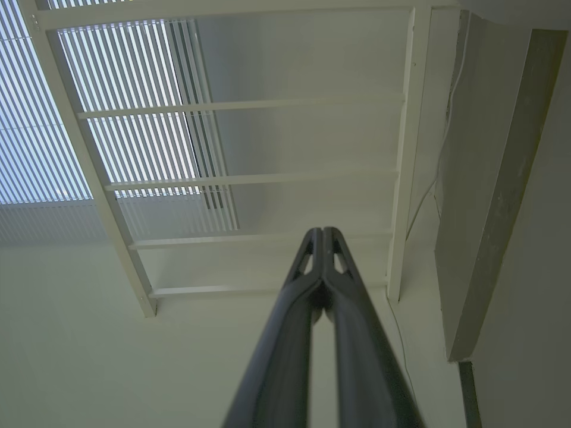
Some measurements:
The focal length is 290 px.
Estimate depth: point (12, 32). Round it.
92 cm
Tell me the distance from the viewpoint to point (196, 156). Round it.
96 cm
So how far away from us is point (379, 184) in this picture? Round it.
101 cm
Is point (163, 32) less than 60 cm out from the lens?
no
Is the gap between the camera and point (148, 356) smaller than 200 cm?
yes
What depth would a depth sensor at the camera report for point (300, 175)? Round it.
78 cm
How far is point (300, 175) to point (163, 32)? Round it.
53 cm
